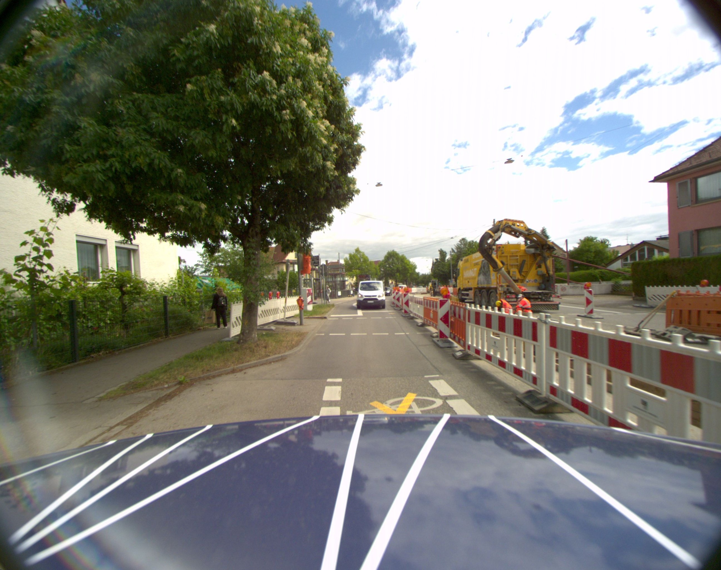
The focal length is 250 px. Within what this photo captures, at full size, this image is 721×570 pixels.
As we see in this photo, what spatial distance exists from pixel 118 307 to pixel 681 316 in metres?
15.7

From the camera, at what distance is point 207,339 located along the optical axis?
8119 mm

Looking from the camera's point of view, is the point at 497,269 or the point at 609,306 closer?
the point at 497,269

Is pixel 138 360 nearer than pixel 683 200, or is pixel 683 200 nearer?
pixel 138 360

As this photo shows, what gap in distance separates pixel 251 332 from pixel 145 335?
550 cm

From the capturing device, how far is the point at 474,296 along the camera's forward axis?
17834mm

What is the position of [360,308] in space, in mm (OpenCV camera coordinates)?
(-79, 1449, 17452)

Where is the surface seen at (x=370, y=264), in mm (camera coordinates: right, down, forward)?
(2207, -5570, 61716)

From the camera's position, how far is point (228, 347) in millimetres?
6694

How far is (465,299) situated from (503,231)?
962 centimetres

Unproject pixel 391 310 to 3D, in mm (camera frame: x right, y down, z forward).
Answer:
(2034, 1575, 17566)

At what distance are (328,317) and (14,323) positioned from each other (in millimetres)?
9798

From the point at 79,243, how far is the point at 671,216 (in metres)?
28.3

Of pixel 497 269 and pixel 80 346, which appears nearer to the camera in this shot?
pixel 80 346

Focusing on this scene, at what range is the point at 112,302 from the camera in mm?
9045

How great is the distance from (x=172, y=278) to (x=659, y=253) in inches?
2398

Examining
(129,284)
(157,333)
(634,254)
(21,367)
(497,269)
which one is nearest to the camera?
(21,367)

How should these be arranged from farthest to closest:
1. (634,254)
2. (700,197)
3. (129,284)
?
(634,254) > (700,197) > (129,284)

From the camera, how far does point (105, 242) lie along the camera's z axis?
30.2 feet

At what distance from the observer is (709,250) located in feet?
44.8

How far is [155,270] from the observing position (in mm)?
11295

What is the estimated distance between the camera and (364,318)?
13.3m

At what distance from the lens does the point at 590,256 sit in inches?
2209
